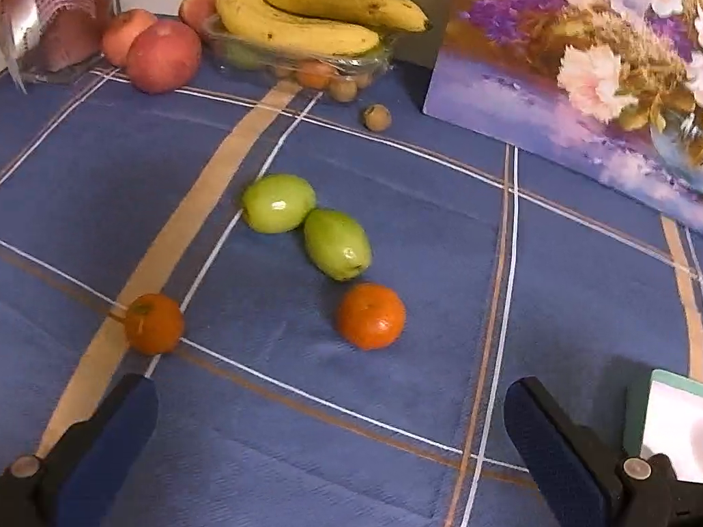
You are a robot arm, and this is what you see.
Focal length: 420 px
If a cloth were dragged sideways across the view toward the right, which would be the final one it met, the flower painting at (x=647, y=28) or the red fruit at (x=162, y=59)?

The flower painting

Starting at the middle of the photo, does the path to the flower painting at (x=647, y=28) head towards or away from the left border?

Away from

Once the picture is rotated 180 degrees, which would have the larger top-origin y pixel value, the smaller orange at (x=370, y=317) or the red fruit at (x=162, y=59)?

The red fruit

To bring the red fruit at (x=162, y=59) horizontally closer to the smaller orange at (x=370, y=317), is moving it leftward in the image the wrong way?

Yes

